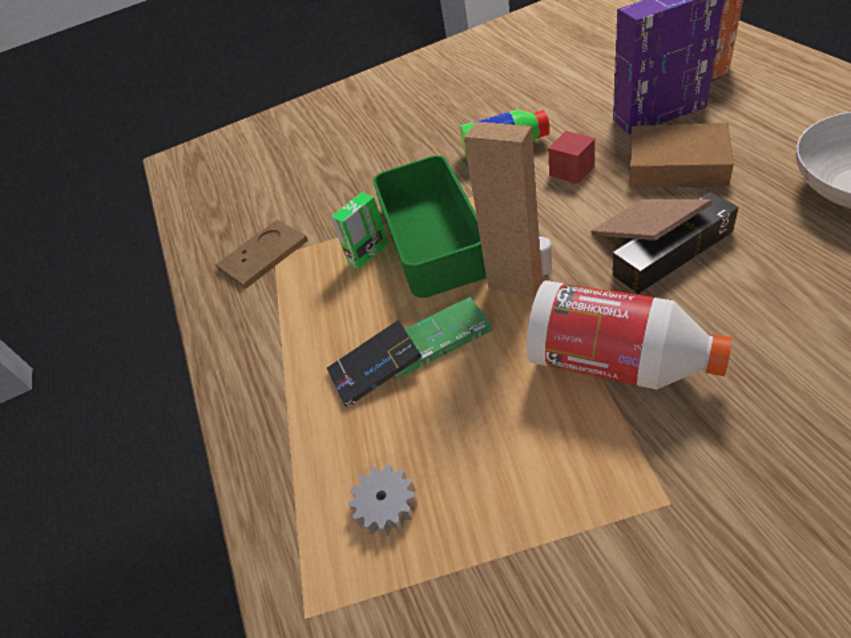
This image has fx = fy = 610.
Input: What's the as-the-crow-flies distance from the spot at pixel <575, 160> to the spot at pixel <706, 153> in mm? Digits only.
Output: 132
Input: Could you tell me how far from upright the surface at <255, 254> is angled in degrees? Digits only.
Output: 90
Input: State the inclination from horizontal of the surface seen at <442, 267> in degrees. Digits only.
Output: 90
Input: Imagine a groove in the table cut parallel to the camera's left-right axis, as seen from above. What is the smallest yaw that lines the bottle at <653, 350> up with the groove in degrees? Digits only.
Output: 23
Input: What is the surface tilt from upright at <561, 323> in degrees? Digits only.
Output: 53
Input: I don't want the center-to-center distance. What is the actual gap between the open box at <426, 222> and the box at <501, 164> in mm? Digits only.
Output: 6
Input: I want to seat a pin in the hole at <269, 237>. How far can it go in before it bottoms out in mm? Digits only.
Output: 3
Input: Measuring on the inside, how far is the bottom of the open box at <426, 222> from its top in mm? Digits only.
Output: 42
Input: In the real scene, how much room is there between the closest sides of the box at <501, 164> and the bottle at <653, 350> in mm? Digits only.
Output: 32
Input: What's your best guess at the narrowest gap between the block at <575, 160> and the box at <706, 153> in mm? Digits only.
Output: 38
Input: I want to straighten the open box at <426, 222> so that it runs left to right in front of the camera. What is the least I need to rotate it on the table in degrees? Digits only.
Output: 75
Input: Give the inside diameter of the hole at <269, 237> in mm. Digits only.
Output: 29
